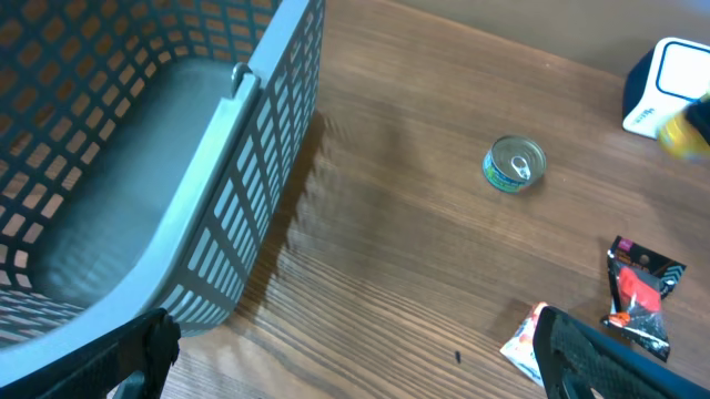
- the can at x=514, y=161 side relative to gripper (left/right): Right.
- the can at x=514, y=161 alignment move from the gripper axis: Right 21.1cm and down 9.2cm.
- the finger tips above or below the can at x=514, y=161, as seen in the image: Below.
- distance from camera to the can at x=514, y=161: 47.8cm.
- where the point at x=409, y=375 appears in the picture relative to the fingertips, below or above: Below.
